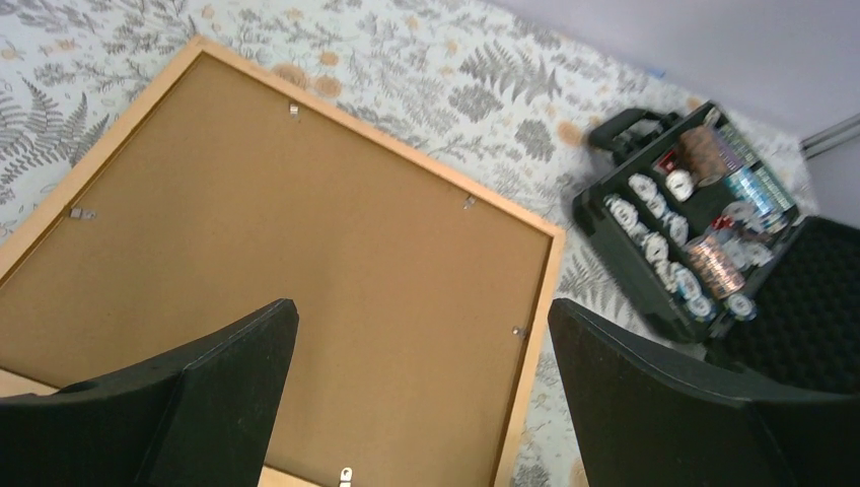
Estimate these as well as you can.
Question: Fingertips: closer than 20 cm to the small metal clip at (79, 213)? (yes/no)
Answer: no

